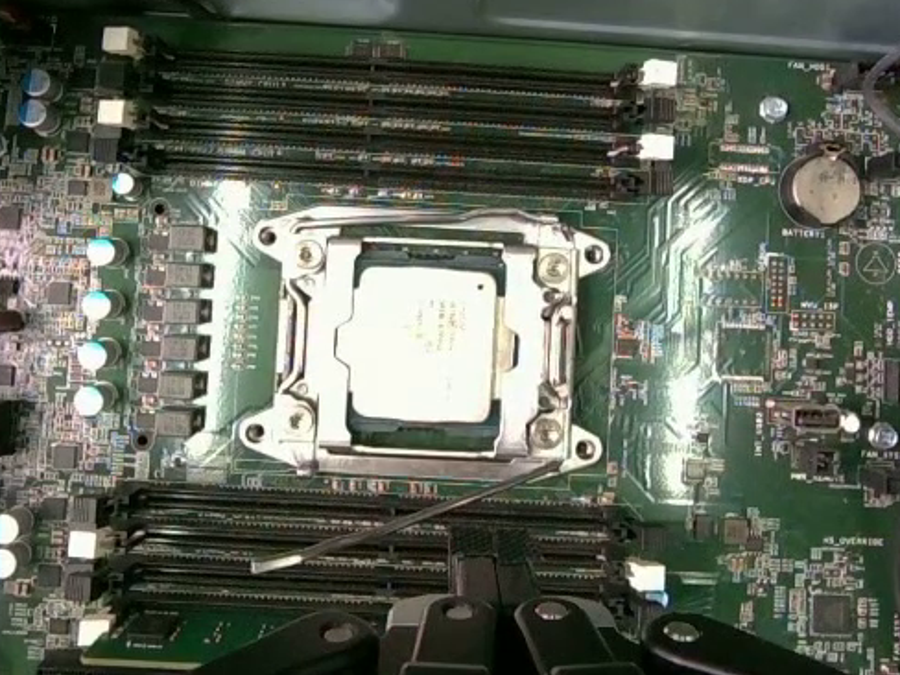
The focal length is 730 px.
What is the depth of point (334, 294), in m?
0.204
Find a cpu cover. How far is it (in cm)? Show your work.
Location: (557, 353)
Endpoints: (277, 337), (574, 349)
Span in pixels = √((574 - 277)² + (349 - 337)²) = 297 px
Real span ≈ 8.3 cm
Depth = focal length × real span / span in pixels = 730 × 8.3 / 297 = 20.4 cm
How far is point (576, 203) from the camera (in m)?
0.214
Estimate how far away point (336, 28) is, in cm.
21.5
